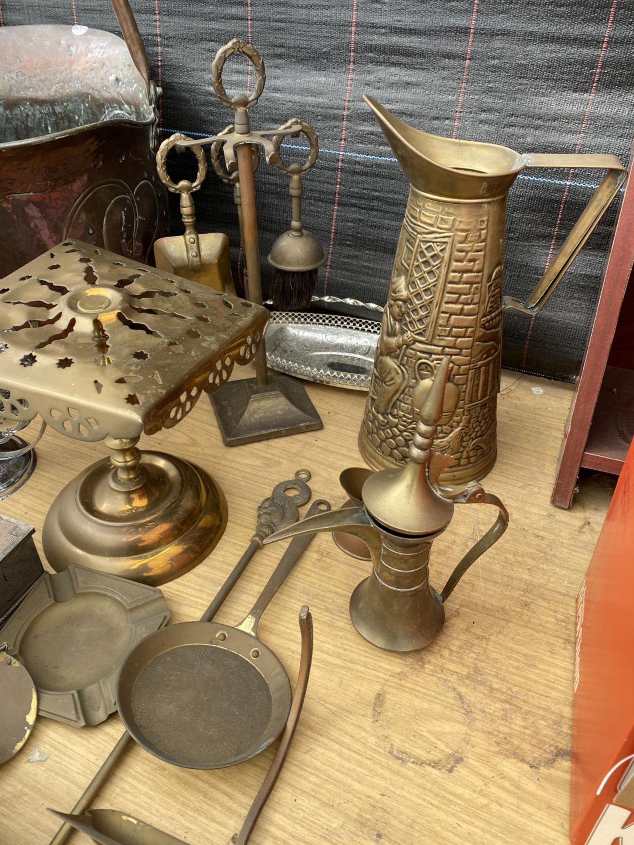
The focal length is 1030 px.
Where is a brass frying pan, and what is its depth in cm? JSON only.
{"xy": [211, 685], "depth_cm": 85.3}
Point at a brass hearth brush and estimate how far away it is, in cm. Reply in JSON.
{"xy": [296, 240], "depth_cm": 108.8}
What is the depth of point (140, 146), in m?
1.098
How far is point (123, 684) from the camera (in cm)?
83.6
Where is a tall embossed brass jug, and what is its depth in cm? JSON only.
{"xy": [457, 292], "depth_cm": 91.7}
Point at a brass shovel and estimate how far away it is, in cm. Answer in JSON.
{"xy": [191, 245], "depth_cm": 105.2}
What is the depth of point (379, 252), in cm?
121.0
